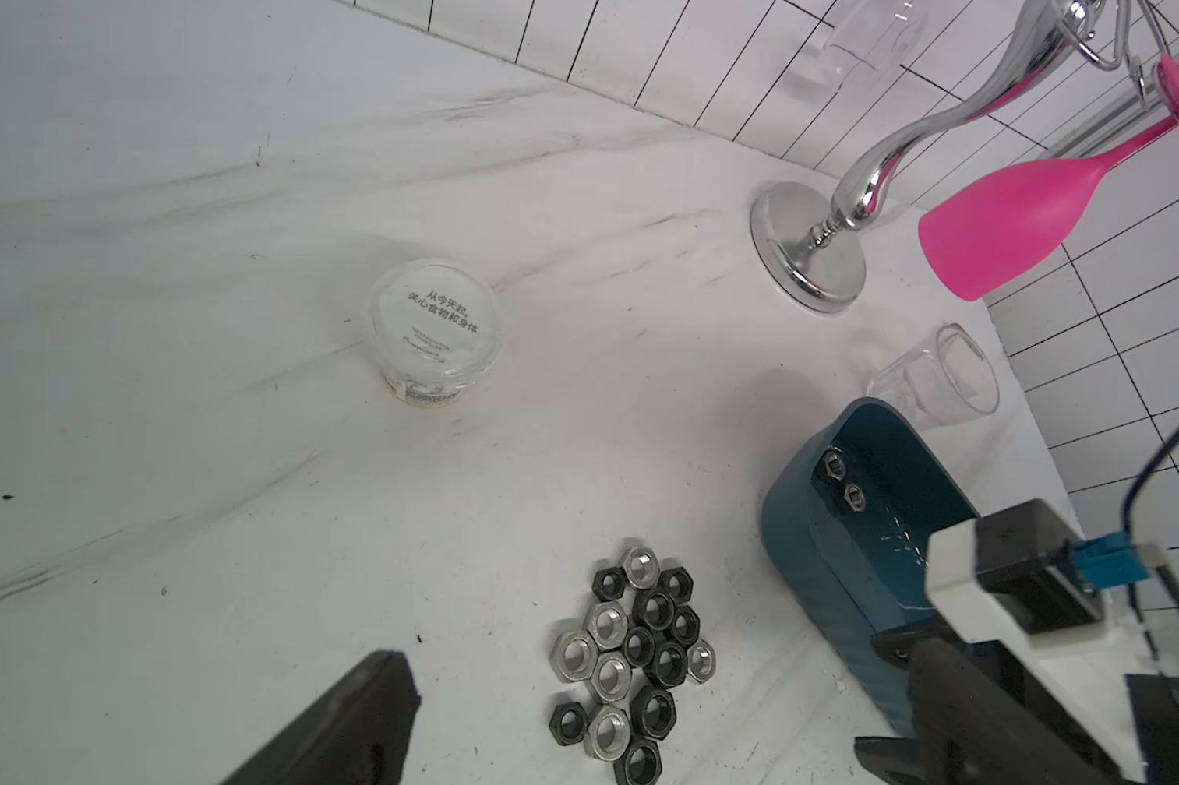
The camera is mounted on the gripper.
Could you tell me whether the small jar would fit into a gap 12 centimetres wide? Reply YES or NO. Answer: YES
Tell me the distance between the small jar near [429, 308] and the silver nut near [575, 652]. A rough figure will do. Answer: approximately 20 centimetres
how far away is the silver nut near [575, 652] from the camera in this shot
A rough figure will do. Answer: approximately 30 centimetres
